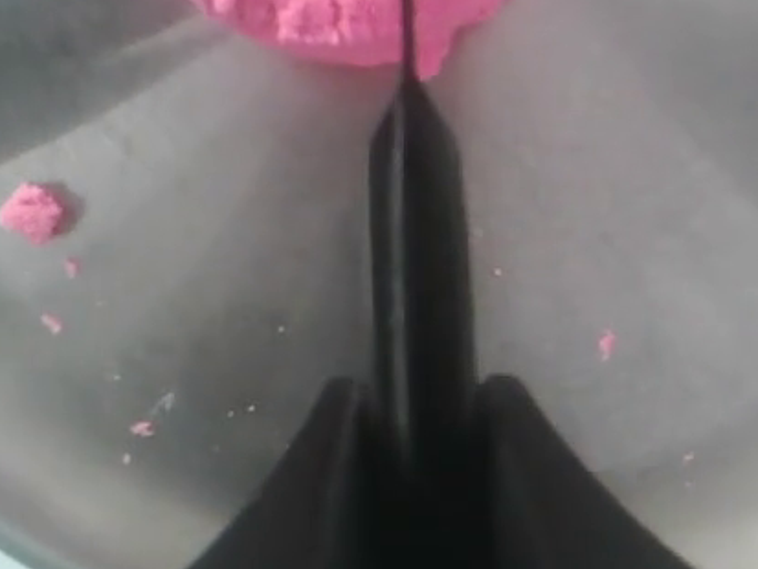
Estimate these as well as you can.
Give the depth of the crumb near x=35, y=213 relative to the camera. Approx. 15.7 cm
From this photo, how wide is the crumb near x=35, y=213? Approx. 1.0 cm
